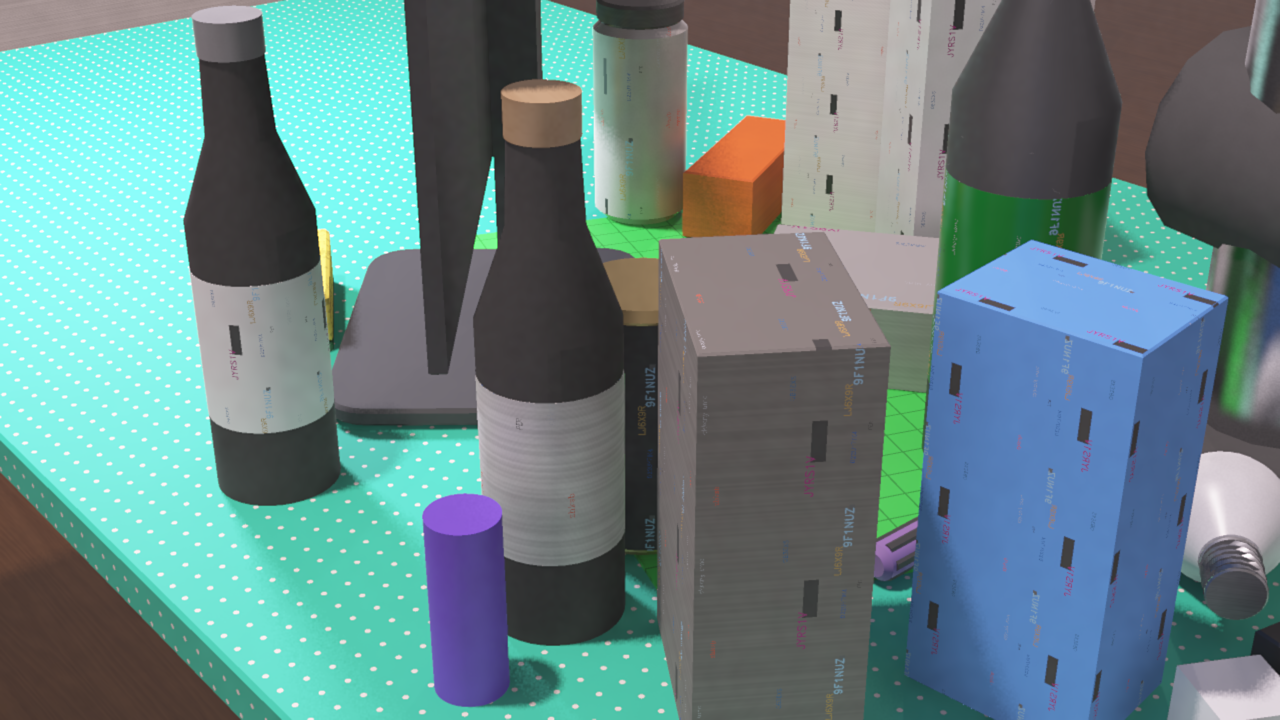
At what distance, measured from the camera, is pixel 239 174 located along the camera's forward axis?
0.723 metres

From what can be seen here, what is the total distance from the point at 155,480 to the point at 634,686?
28.8 centimetres

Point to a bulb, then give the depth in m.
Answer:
[1233,533], 0.685 m

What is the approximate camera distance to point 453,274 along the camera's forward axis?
681mm

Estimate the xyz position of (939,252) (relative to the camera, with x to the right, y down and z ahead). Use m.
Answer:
(0.143, -0.051, 0.782)

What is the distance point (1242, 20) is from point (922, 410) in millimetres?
4201

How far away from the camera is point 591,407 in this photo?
0.643 m

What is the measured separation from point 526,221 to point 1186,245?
2.006 feet

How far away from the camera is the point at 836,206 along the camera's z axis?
1.055 meters

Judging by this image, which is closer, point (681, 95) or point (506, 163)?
point (506, 163)

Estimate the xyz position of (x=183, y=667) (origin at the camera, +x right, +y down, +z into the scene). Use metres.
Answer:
(-0.549, 0.370, 1.971)

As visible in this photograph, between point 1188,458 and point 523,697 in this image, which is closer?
point 1188,458

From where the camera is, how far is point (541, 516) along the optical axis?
2.161ft

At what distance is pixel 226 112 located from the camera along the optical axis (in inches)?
28.15

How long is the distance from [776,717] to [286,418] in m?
0.290

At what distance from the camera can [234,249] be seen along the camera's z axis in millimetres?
728

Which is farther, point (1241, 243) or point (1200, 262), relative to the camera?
point (1200, 262)

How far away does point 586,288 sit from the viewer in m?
0.629

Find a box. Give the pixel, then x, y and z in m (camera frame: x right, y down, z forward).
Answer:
(1058, 483), at (0.149, 0.044, 0.584)
